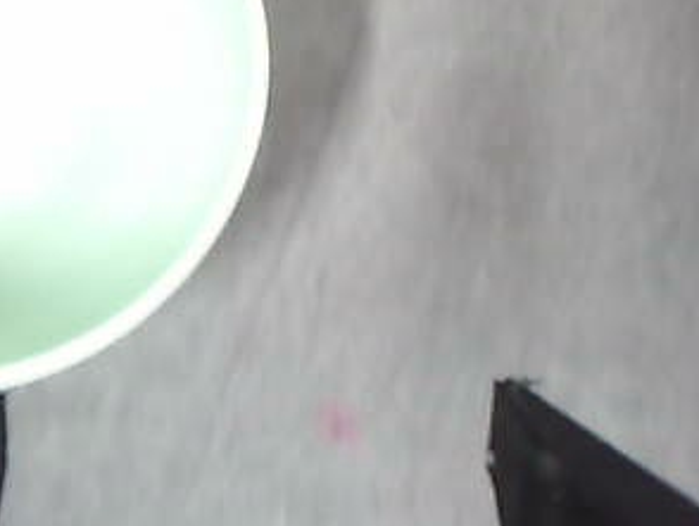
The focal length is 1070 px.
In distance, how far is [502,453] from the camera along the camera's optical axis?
12.1 centimetres

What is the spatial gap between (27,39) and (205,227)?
98mm

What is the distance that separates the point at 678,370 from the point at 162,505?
128mm

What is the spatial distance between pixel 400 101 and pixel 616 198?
0.192 ft

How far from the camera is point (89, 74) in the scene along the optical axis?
0.923 feet

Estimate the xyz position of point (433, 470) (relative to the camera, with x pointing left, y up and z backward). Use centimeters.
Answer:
(-2.0, -4.9, -26.6)

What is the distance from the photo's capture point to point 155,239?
9.94 inches

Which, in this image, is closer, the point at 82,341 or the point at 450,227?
the point at 82,341

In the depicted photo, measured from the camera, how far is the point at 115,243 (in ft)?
0.885

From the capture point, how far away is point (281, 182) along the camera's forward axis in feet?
0.906

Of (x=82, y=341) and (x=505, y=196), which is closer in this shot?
(x=82, y=341)

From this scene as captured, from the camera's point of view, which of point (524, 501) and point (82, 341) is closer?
point (524, 501)

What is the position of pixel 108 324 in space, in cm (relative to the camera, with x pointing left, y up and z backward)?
(5.0, -1.3, -21.9)

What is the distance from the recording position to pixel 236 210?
0.275 m

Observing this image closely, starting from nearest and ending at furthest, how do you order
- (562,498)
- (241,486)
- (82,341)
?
(562,498) → (82,341) → (241,486)

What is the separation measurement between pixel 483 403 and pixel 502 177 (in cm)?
5.6

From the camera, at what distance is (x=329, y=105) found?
0.913 feet

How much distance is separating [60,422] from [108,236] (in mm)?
48

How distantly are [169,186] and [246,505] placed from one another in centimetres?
8.1

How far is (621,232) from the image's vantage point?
273 millimetres

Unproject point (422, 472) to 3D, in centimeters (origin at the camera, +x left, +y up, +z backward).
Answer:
(-1.7, -5.0, -26.6)

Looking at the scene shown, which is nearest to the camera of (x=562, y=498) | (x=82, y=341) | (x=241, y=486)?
(x=562, y=498)

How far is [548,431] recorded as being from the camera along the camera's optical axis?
11.5 cm
